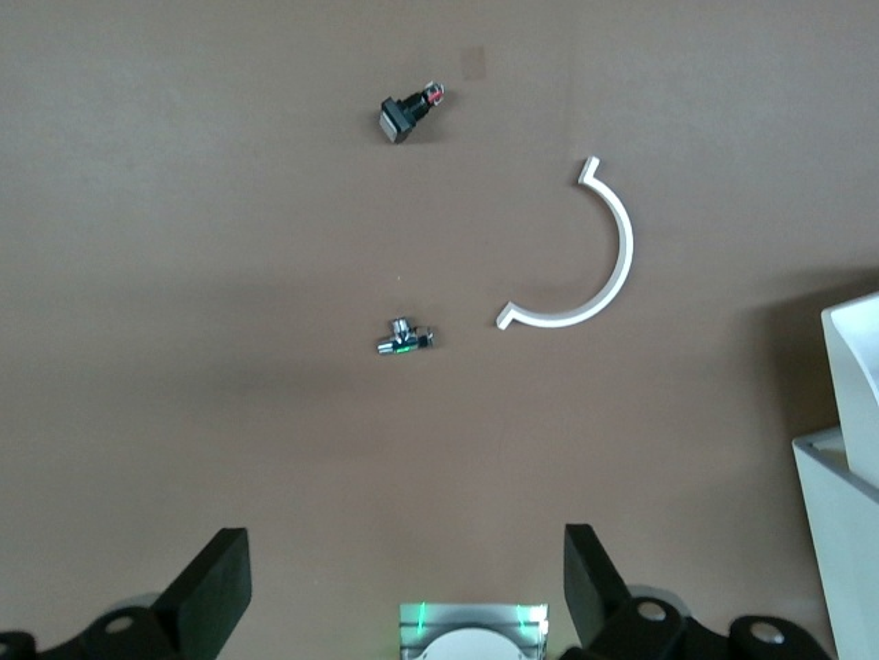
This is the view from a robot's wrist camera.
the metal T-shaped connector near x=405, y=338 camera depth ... 0.57 m
